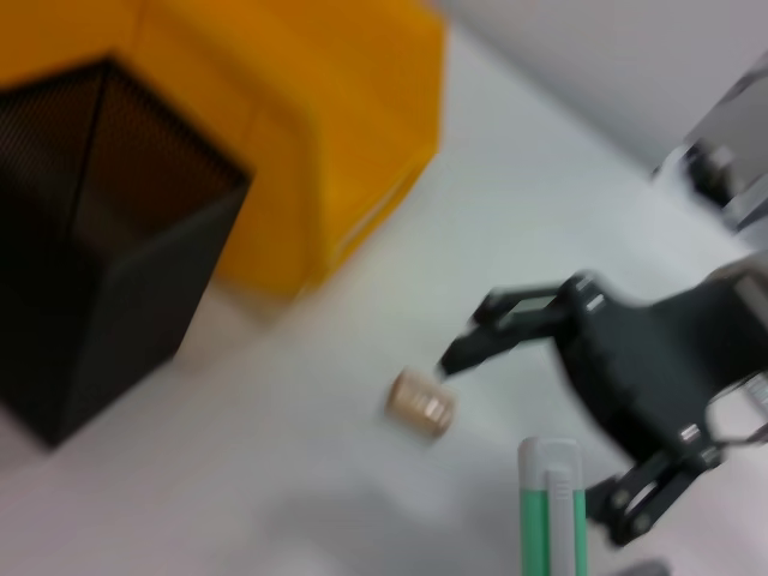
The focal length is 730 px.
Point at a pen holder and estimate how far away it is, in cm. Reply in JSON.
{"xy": [109, 240], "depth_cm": 31.8}
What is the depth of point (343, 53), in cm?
41.6
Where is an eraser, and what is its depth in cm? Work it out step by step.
Position in the image: (420, 402)
Edge pixels: (390, 387), (453, 419)
Size in the image = sqrt((453 - 390)^2 + (419 - 387)^2) = 71 px
Actual size ≈ 3.6 cm
Depth = focal length * actual size / size in the image = 730 * 3.6 / 71 = 37.0 cm
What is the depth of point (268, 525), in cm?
30.6
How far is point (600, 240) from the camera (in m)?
0.576
